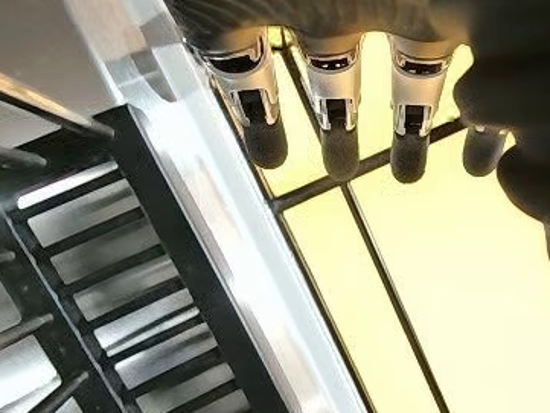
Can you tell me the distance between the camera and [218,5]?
0.098 meters

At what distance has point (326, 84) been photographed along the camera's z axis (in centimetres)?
15.8

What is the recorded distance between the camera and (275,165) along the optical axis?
0.194 meters

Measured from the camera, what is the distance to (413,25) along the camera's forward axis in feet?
0.296

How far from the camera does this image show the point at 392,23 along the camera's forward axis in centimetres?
9.1

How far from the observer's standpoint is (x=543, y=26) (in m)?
0.050

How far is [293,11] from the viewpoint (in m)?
0.094

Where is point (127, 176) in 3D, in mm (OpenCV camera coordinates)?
(-72, -14, 264)

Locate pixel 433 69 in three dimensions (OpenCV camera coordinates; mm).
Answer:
(48, -42, 145)

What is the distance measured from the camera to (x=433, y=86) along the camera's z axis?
154 millimetres

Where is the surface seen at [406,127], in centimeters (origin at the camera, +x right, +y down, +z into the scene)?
(4.9, -3.0, 17.7)

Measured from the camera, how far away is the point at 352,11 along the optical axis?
0.090 metres
